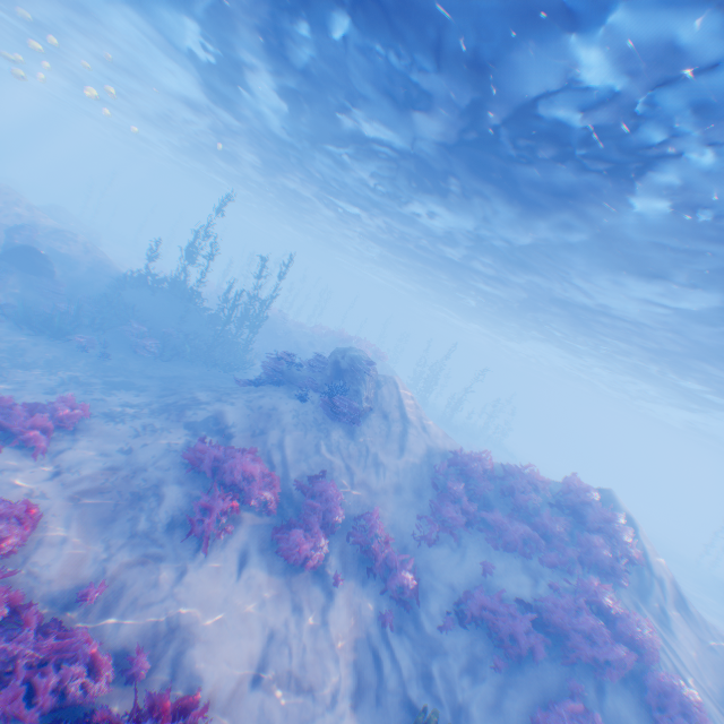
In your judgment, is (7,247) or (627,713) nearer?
(627,713)

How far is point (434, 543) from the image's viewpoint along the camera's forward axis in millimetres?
11445

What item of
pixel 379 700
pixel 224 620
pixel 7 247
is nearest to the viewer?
pixel 224 620

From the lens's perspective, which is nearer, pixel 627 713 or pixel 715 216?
pixel 627 713

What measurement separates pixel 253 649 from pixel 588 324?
83.4 ft

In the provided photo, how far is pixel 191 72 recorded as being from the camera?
17.5m

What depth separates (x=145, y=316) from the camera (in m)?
19.3

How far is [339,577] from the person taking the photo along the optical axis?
9.14 metres

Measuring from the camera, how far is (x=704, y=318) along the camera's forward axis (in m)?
15.1

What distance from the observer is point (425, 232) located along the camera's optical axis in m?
22.8

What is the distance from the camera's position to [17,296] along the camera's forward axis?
16.6m

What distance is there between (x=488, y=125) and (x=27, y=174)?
10410 cm

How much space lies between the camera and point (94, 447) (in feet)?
31.2

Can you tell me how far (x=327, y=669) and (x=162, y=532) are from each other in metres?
4.61

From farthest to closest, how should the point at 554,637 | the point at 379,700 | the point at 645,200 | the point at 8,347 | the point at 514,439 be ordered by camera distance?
the point at 514,439 → the point at 8,347 → the point at 645,200 → the point at 554,637 → the point at 379,700

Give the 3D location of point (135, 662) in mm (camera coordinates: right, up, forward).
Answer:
(-3630, -4806, 5793)

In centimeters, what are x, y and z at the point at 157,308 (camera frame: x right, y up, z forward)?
(-1112, 293, 1972)

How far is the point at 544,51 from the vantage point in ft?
24.6

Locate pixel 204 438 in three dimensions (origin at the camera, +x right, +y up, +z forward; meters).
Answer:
(-4.43, -2.14, 10.16)

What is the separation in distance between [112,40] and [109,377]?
58.2 ft

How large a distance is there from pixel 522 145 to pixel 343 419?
402 inches

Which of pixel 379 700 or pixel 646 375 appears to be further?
pixel 646 375

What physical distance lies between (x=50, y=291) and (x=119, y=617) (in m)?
17.9
